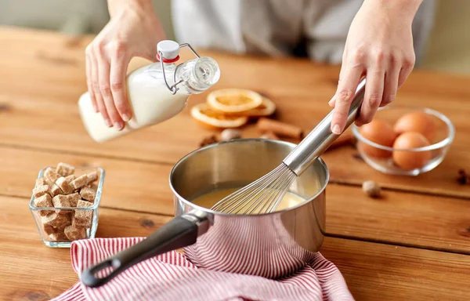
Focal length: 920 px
Input: What is the longest measurement of the dried orange slice @ 216,117? Measure in centimetres.
Output: around 7.4 centimeters
Input: what length is the glass milk bottle @ 155,92
Measure in centimetres.
Output: around 15.9 centimeters
Input: Need the closer of the dried orange slice @ 216,117 and the glass bowl of sugar cube @ 66,203 to the camera.
Output: the glass bowl of sugar cube
Input: Which has the larger depth value, the glass bowl @ 388,160 or the stainless steel saucepan @ 229,230?
Output: the glass bowl
Input: I'd like the real length of the glass bowl @ 388,160, please. Measure in centimetres.
Output: around 12.5 centimeters
Input: Can you tell how far the glass milk bottle @ 155,92 is from the camera? Measure in centimetres.
Output: around 101.6 centimeters
Input: How wide do my fingers need to spread to hold the glass milk bottle @ 155,92? Measure in centimetres.
Output: around 6.4 centimeters
